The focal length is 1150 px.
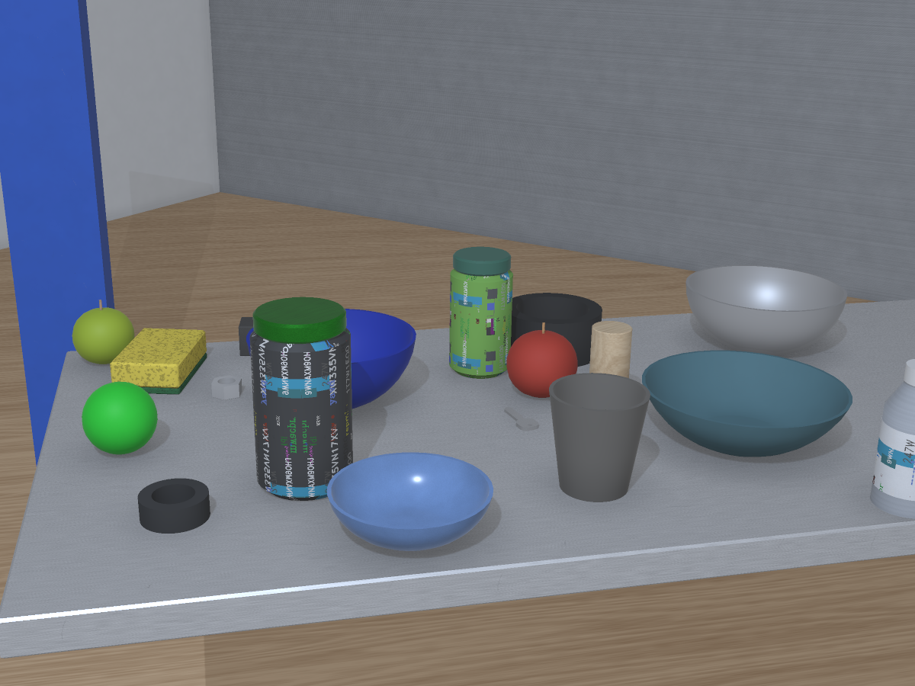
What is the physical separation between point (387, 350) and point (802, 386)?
38.9 cm

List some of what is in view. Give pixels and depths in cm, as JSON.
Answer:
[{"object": "bowl", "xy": [746, 401], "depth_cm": 106.1}]

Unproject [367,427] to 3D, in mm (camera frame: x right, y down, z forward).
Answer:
(-80, 75, 1020)

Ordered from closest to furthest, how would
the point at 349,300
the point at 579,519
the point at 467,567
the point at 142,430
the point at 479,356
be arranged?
the point at 467,567, the point at 579,519, the point at 142,430, the point at 479,356, the point at 349,300

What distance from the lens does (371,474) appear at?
880mm

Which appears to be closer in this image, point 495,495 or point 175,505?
point 175,505

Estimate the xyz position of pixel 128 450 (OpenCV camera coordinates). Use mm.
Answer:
(-271, 89, 947)

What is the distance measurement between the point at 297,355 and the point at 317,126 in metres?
3.844

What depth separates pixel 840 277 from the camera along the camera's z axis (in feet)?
11.976

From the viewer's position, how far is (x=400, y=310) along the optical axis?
3459 millimetres

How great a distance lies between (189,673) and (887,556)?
1.219 meters

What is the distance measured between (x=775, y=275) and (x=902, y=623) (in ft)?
3.061

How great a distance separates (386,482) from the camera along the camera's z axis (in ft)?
2.899

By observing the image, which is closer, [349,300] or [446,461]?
[446,461]

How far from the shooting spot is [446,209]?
4.355m

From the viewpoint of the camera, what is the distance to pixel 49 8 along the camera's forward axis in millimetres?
1889

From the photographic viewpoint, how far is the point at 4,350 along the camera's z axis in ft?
10.151

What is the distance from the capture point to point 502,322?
1.117 m
